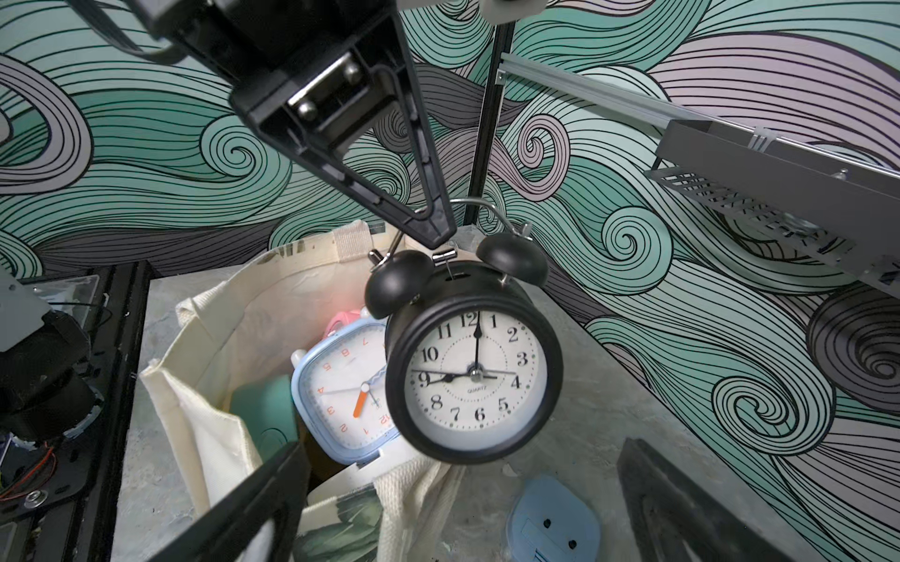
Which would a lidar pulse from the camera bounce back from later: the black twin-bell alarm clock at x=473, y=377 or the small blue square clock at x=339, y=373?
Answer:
The small blue square clock.
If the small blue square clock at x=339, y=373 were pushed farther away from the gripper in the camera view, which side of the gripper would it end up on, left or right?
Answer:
Left.
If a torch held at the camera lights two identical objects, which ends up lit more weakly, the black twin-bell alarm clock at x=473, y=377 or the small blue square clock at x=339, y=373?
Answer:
The small blue square clock.
